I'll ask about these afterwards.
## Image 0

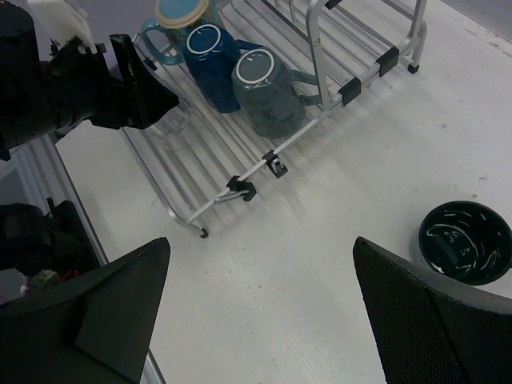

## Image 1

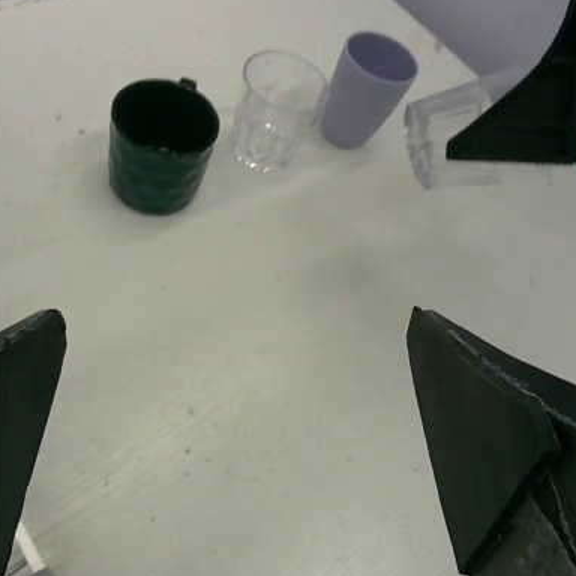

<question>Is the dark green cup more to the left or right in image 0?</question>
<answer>Right</answer>
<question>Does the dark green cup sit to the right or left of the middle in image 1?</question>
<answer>Left</answer>
